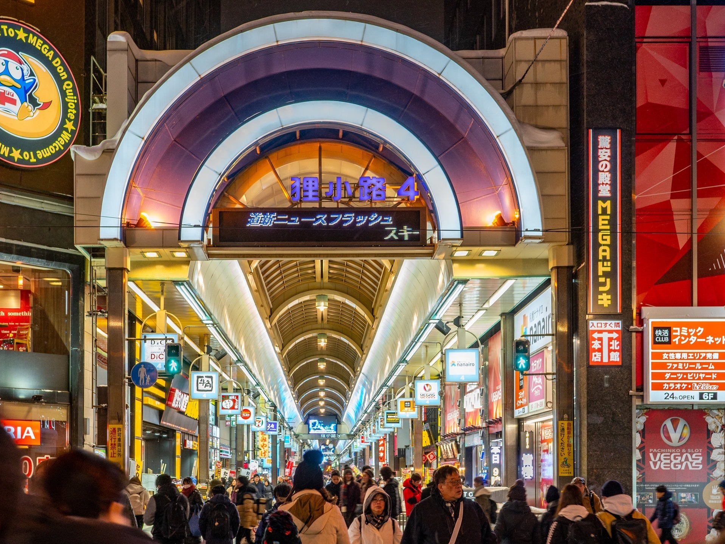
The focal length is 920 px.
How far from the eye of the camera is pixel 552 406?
1837 cm

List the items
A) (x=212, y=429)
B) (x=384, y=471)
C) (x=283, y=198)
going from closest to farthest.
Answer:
(x=384, y=471) → (x=283, y=198) → (x=212, y=429)

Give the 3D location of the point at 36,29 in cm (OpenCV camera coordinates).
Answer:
(-704, -523, 1969)

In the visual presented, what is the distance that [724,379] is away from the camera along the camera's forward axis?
15.9 m

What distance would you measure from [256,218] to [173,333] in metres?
9.04

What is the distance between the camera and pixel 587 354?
53.5 feet

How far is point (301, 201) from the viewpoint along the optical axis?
18.4 m

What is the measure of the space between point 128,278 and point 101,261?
81.5 inches

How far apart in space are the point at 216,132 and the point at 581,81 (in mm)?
7052

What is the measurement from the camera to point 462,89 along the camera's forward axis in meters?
17.3

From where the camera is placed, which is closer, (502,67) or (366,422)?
(502,67)

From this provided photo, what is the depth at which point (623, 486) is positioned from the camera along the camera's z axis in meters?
16.1

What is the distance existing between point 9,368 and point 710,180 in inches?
555

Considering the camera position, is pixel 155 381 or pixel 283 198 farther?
pixel 283 198

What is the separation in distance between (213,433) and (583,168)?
84.0 feet

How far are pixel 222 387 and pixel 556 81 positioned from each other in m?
24.3

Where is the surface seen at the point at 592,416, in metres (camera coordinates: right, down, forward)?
(4.00, 2.52, 16.23)

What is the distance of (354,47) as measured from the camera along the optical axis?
58.0 feet

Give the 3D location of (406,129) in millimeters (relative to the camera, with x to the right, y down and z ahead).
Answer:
(868, -2844, 18460)

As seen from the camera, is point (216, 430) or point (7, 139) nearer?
point (7, 139)

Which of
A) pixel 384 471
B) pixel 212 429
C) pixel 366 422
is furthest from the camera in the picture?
pixel 366 422

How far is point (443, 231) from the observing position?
17402 mm

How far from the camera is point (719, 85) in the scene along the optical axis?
667 inches
